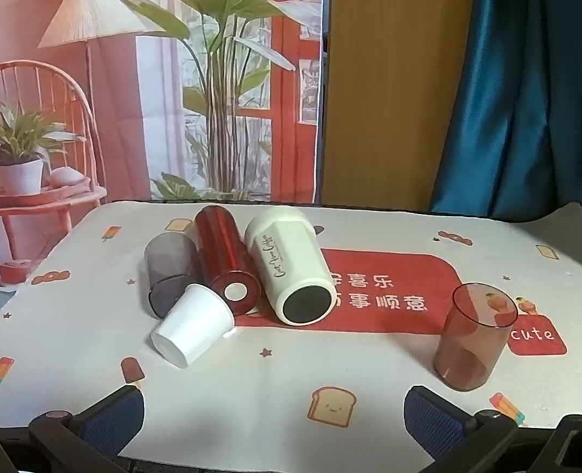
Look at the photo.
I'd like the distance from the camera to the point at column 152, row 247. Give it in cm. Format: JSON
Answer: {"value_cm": 47.1}
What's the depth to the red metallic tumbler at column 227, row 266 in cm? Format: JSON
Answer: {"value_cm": 45.2}
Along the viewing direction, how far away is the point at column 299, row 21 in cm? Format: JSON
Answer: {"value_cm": 76.8}
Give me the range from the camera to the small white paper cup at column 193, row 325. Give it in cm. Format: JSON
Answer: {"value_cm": 37.3}
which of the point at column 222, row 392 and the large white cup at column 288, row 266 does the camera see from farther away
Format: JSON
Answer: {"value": "large white cup at column 288, row 266"}
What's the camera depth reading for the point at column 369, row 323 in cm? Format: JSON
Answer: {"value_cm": 45.6}
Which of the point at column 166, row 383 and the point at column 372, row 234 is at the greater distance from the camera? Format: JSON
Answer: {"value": "point at column 372, row 234"}
